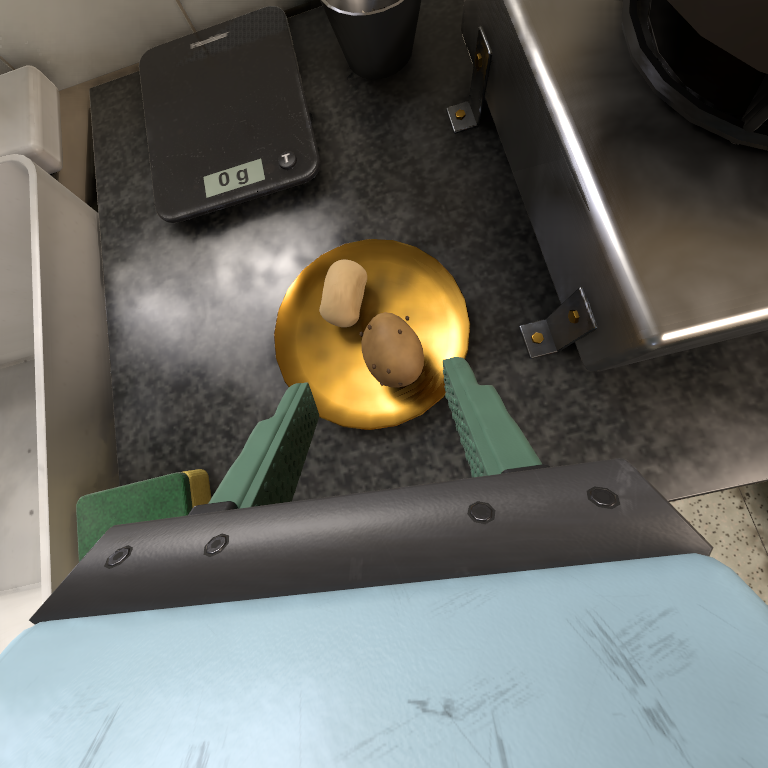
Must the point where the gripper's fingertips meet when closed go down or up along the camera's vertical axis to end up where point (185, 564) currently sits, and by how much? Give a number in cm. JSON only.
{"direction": "down", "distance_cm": 3.1}

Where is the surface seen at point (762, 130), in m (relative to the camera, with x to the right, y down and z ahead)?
(0.199, -0.133, 0.166)

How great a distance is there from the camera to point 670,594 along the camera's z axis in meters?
0.04

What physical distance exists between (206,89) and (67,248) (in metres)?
0.22

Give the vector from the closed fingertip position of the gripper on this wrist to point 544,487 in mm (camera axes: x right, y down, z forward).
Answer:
(33, 17, -94)

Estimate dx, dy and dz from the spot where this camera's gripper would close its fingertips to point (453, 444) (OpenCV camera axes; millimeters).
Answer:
(60, 47, 106)

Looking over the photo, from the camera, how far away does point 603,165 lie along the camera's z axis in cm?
18.2

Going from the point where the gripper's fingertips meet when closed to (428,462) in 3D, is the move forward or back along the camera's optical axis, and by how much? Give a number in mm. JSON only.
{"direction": "forward", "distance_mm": 106}

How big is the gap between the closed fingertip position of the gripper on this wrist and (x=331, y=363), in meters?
0.14

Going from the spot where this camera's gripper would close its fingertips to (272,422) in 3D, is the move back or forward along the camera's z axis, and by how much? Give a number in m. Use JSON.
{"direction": "back", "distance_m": 0.031}

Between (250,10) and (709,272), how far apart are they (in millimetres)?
503

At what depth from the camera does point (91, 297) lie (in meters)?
0.34

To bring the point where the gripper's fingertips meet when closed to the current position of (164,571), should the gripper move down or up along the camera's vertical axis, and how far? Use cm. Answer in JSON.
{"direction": "down", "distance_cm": 3.2}

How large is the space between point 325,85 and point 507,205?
0.770ft

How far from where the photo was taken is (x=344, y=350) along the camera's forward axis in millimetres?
280

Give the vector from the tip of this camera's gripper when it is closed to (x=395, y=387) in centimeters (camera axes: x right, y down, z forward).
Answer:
(1.3, 0.1, 11.7)

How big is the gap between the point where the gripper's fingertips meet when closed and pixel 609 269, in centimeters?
15.0

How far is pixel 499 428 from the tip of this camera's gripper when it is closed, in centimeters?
7.0

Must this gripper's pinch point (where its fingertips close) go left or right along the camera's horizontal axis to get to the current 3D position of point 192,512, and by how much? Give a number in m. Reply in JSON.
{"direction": "left", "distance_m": 0.047}

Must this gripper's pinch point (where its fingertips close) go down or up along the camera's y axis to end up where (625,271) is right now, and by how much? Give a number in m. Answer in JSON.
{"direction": "up", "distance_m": 0.064}
